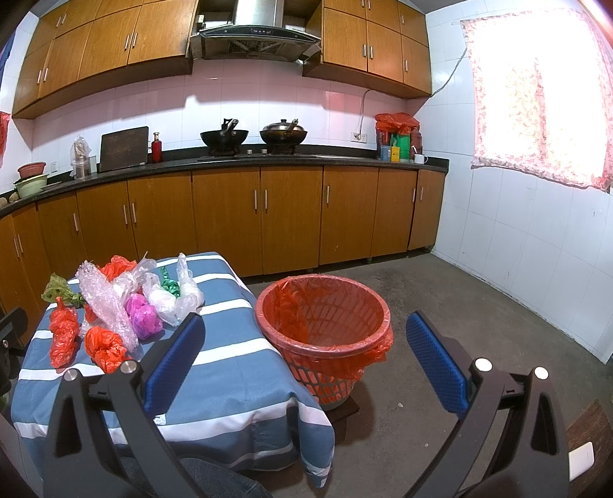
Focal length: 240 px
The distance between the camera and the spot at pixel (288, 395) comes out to 1.0 feet.
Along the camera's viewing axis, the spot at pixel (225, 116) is 5.1 feet out.
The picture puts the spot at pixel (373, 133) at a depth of 6.6 feet.
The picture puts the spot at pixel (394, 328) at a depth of 3.7 feet.
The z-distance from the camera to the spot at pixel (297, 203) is 4.6 feet.
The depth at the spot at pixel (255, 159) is 4.0 feet.
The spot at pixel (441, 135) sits 5.6 feet from the camera.
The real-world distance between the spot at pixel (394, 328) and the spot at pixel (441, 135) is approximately 5.5 feet.
